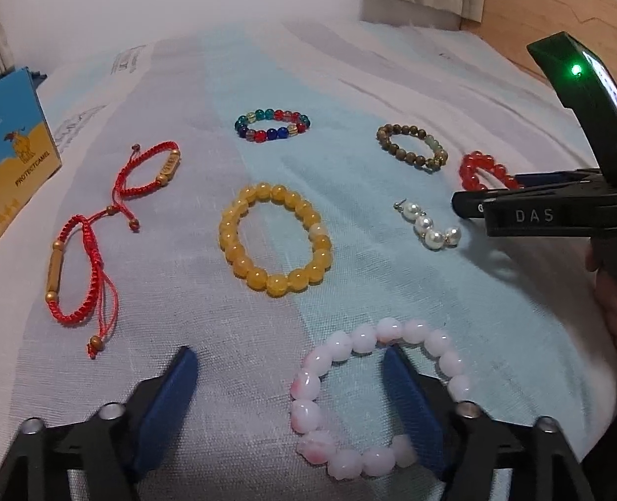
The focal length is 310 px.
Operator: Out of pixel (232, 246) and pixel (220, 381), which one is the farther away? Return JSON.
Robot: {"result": "pixel (232, 246)"}
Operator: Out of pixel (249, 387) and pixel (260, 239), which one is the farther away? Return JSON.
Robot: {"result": "pixel (260, 239)"}
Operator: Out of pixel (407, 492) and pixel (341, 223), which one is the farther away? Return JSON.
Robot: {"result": "pixel (341, 223)"}
